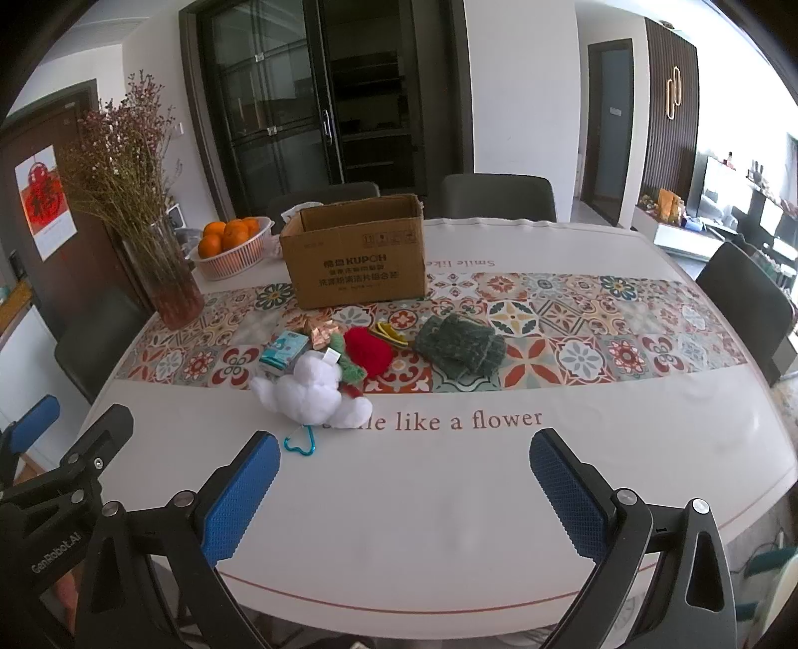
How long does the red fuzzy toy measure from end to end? 7.3cm
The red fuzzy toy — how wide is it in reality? 4.7cm
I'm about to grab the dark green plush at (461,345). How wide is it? 8.4cm
